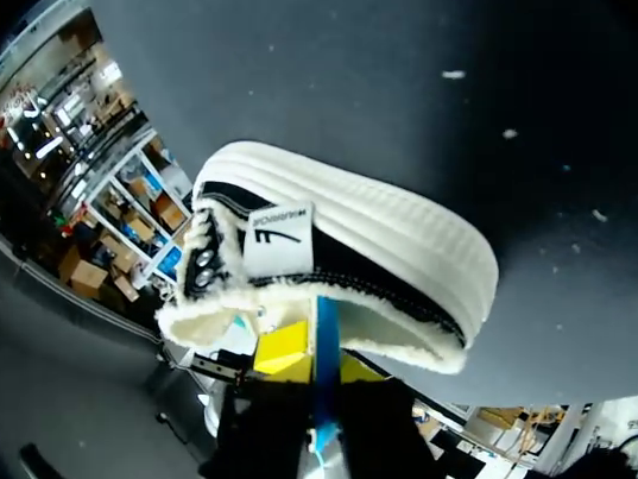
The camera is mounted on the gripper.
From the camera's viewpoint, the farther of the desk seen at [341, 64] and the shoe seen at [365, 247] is the shoe.
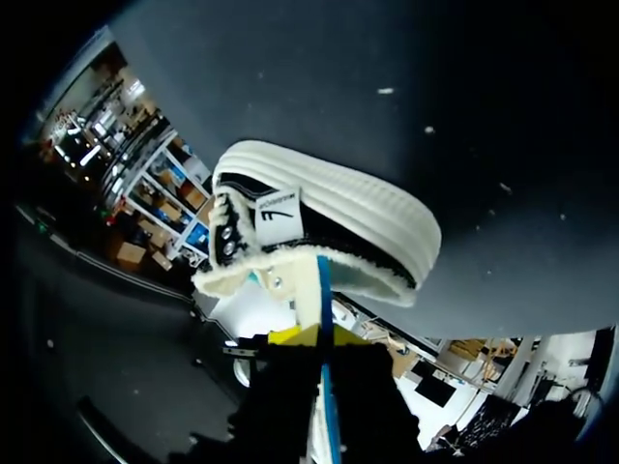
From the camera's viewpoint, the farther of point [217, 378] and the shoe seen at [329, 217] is point [217, 378].
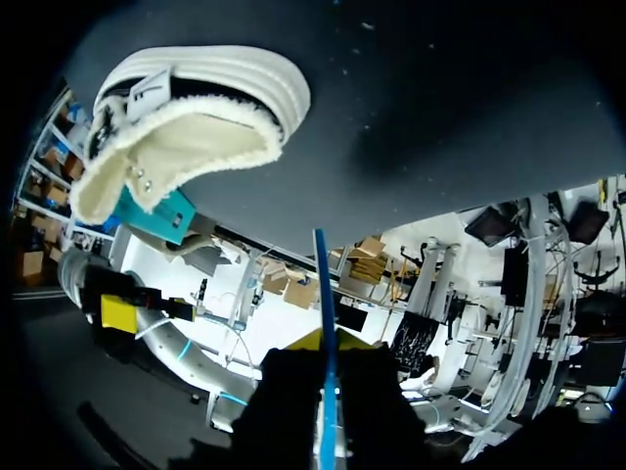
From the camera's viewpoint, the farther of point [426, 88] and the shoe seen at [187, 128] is the shoe seen at [187, 128].
